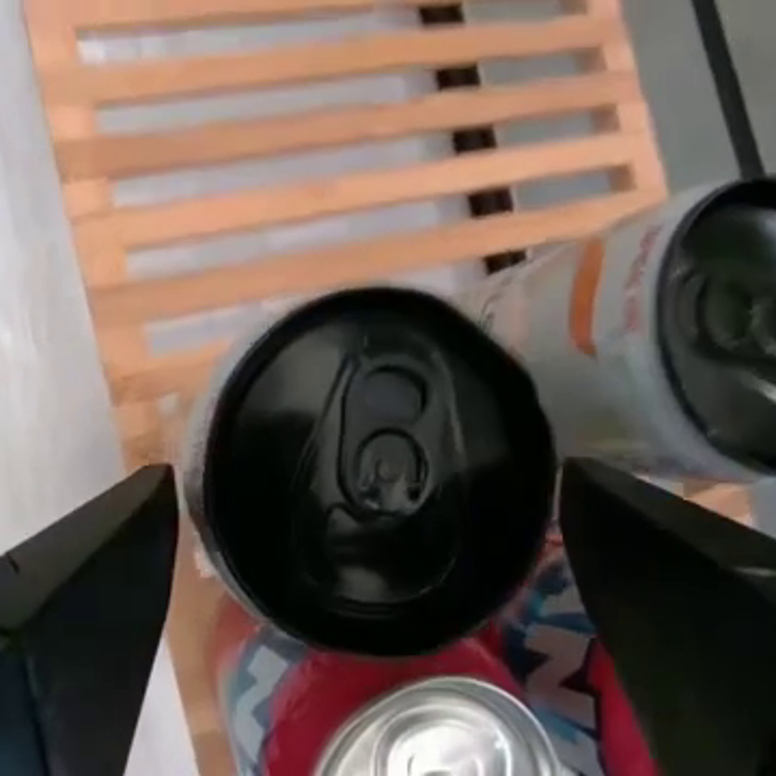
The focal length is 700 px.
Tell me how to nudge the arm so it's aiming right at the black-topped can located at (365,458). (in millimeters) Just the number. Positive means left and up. +1, +9
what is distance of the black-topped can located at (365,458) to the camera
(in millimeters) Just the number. 105
